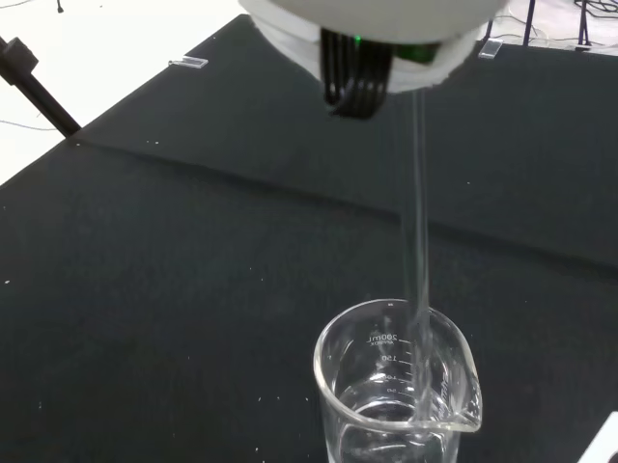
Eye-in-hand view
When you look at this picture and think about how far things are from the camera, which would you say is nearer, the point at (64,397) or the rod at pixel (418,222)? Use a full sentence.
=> Of the point at (64,397) and the rod at pixel (418,222), the lower depth value goes to the point at (64,397).
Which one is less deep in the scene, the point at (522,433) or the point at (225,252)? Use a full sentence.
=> Of the point at (522,433) and the point at (225,252), the one in front from the camera's view is the point at (522,433).
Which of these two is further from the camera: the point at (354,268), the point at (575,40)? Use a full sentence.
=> Between the point at (354,268) and the point at (575,40), the more distant from the lens is the point at (575,40).
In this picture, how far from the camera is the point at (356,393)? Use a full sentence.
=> The point at (356,393) appears at a camera distance of 311 mm.
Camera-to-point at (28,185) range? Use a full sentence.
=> From where the picture was taken, the point at (28,185) is about 551 mm away.
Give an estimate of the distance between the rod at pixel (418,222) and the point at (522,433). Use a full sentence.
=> Going straight from the rod at pixel (418,222) to the point at (522,433) covers 183 mm.
